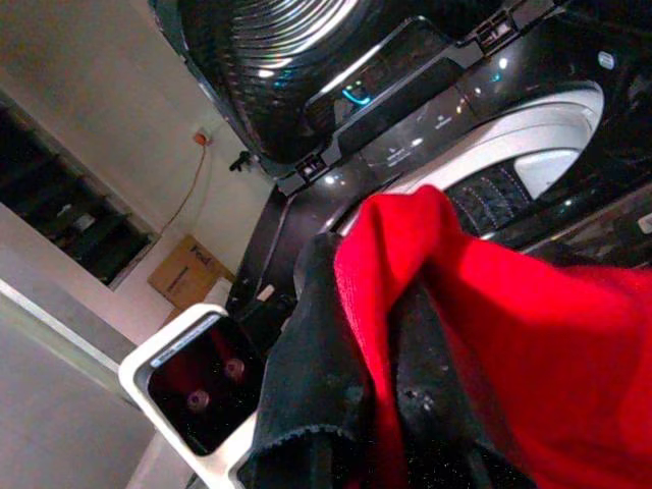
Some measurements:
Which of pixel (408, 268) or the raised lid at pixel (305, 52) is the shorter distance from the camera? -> Pixel (408, 268)
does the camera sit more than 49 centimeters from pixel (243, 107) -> Yes
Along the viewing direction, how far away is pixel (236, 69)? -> 67.3 centimeters
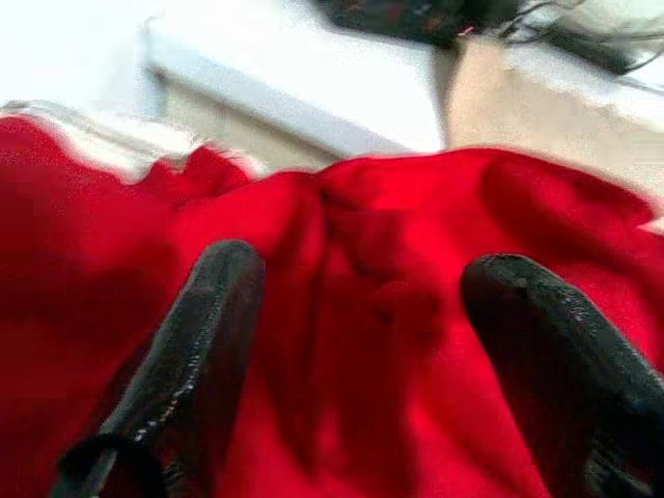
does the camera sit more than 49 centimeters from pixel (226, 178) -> No
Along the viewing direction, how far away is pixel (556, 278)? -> 7.8 centimeters
